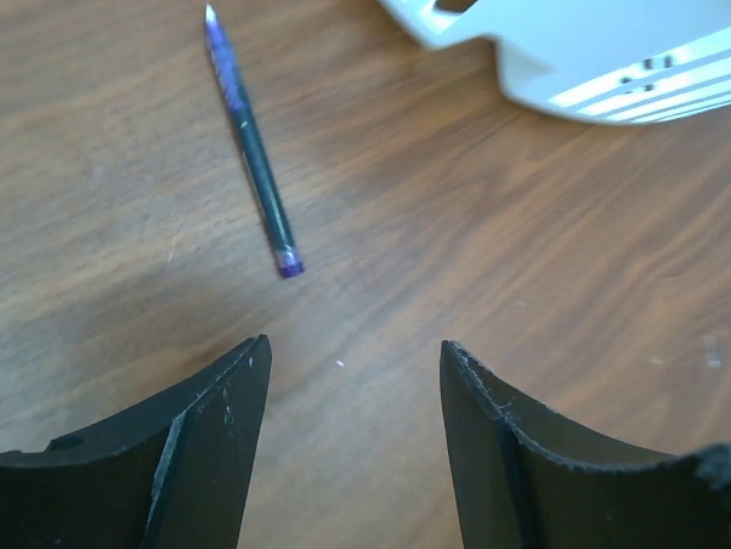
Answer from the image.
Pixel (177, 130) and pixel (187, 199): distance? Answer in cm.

about 2.9 cm

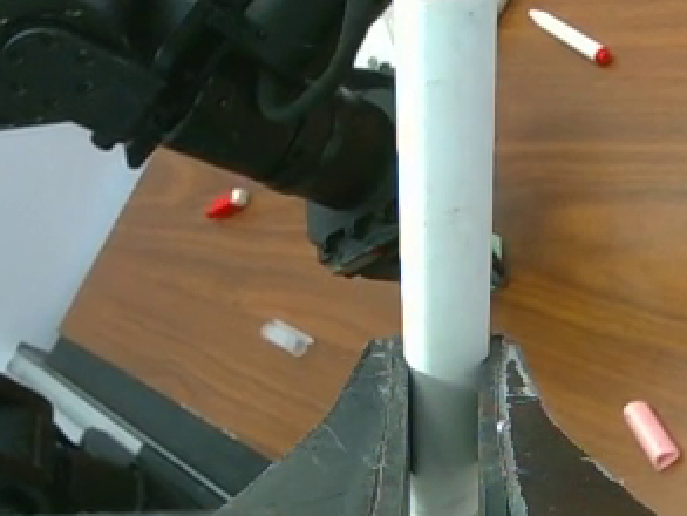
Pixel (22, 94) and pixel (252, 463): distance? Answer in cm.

about 31.2 cm

